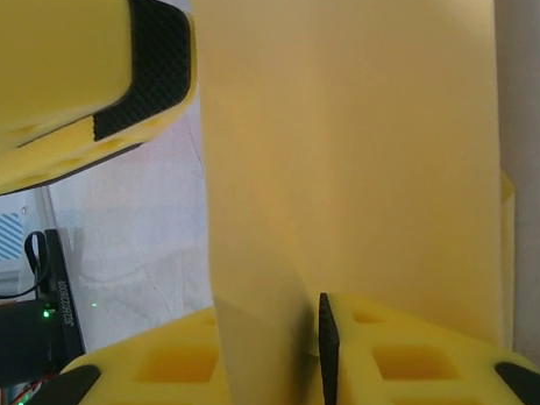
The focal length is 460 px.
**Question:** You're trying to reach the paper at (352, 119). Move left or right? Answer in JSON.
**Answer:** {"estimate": "right"}

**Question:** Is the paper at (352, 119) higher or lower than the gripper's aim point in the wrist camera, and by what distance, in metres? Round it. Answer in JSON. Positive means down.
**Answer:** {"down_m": -0.03}

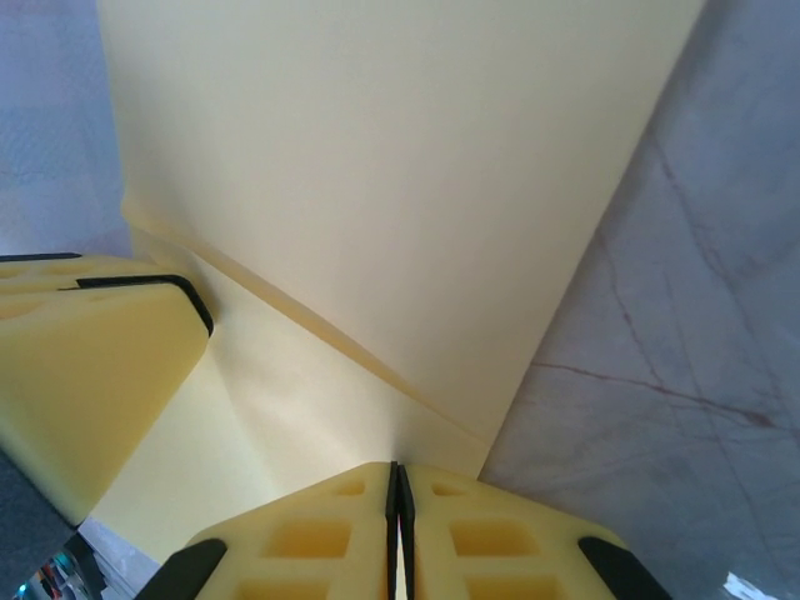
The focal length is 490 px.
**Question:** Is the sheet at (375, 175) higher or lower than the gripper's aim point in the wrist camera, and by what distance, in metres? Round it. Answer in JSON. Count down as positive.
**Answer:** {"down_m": -0.06}

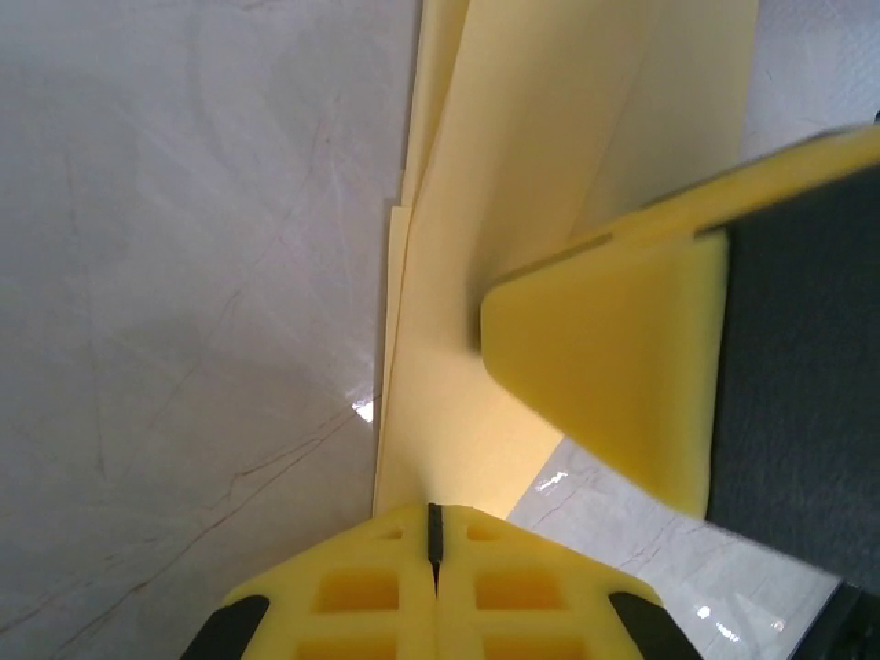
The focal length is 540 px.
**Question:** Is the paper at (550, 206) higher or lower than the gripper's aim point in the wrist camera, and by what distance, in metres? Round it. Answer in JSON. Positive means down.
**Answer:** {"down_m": -0.05}

